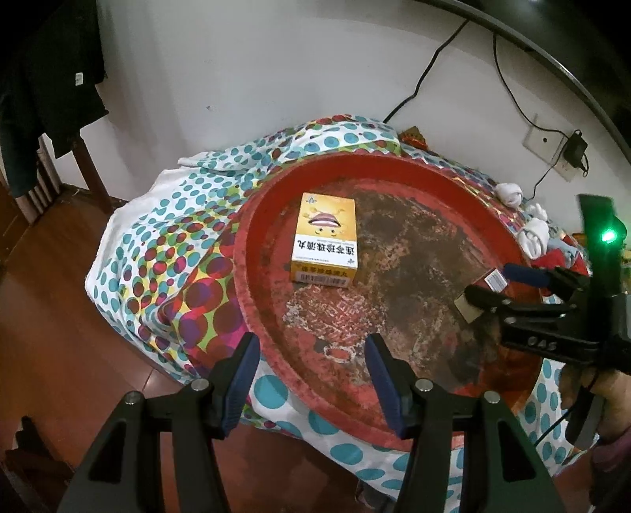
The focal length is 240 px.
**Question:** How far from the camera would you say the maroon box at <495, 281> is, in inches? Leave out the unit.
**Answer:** 7.4

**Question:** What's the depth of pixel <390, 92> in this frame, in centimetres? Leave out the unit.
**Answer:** 34.9

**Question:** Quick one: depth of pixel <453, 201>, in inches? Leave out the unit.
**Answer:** 11.1

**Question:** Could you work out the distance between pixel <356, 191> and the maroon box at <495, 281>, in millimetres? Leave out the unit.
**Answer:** 190

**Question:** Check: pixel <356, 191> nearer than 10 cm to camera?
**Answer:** No.

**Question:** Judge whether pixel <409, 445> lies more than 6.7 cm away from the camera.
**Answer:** Yes.

